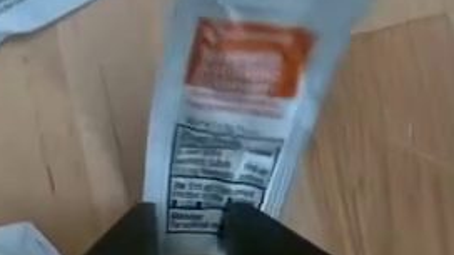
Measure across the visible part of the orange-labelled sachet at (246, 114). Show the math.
Physical span ~ 3.2 cm
Opposite edges: (152, 98), (313, 126)
Span in pixels = sqrt((313 - 152)**2 + (126 - 98)**2) = 163 px
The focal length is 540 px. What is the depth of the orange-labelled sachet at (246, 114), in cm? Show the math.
Distance from the camera = focal length * physical span / span in pixels = 540 * 3.2 / 163 = 10.6 cm
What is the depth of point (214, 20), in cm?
9.9
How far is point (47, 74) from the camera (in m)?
0.11
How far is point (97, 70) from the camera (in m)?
0.11
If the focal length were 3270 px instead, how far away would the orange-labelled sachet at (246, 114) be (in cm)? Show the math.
Distance from the camera = focal length * physical span / span in pixels = 3270 * 3.2 / 163 = 64.2 cm
